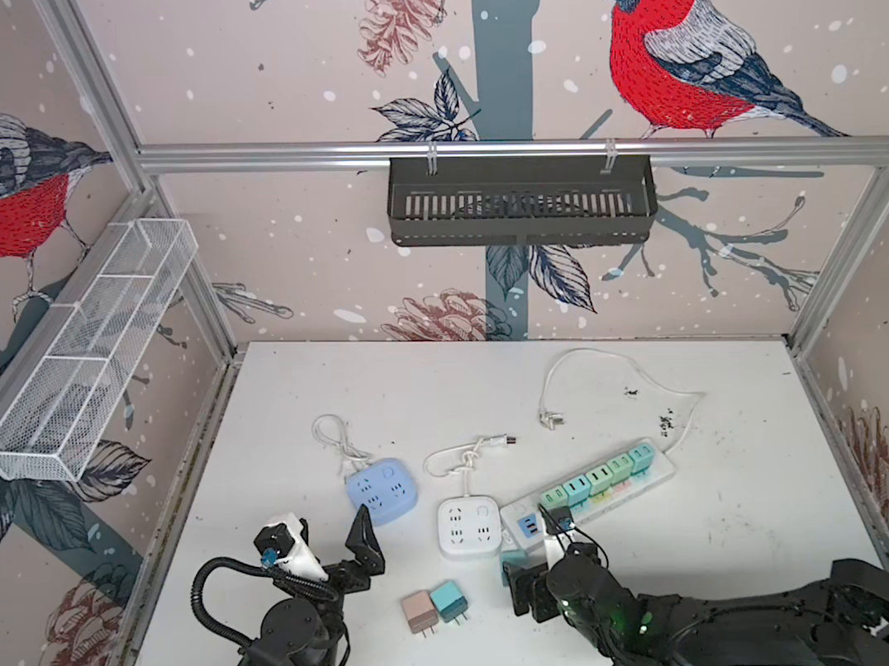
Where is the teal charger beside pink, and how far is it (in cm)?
(450, 602), 86.8 cm
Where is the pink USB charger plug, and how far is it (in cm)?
(419, 608), 87.0 cm
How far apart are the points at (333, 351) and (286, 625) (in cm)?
70.5
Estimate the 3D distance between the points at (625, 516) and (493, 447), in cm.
25.0
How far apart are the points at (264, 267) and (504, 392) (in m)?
0.509
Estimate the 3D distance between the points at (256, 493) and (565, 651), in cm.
56.3
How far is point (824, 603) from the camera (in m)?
0.496
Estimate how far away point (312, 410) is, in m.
1.137
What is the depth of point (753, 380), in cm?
116.6
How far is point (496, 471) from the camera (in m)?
1.044
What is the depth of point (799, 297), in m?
1.196
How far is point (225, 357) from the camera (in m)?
1.271
